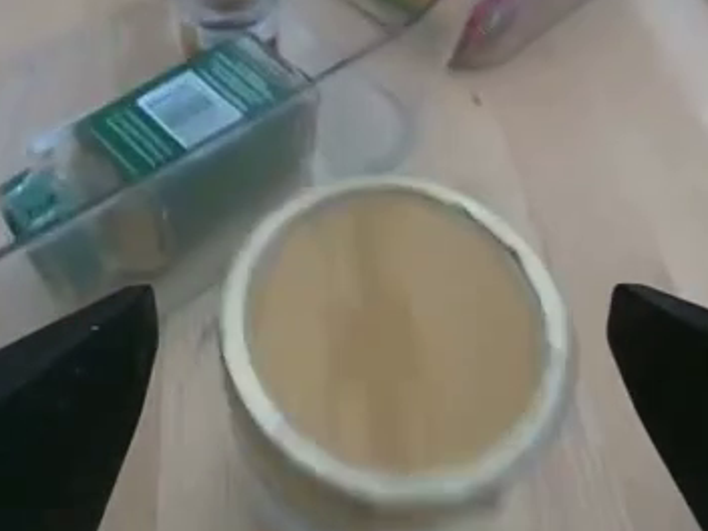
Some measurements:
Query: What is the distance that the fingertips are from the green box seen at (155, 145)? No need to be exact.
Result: 124 mm.
